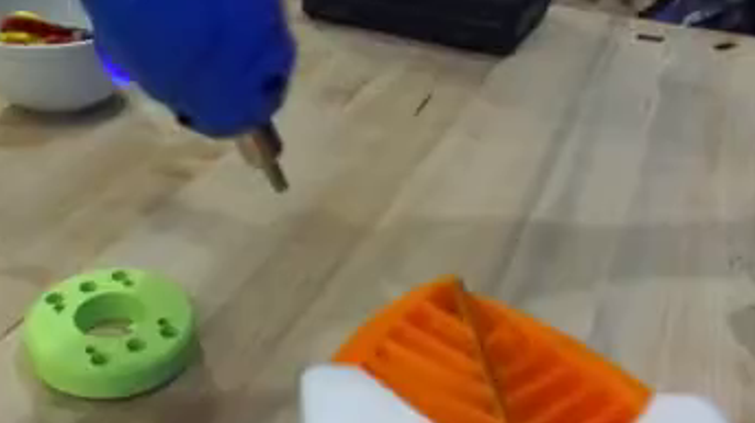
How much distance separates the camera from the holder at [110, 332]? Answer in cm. 43.3 centimetres.
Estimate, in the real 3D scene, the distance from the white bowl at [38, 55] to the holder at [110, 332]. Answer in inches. 10.2 inches.
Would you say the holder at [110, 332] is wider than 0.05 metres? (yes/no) Yes.
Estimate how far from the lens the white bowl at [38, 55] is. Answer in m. 0.587 metres.
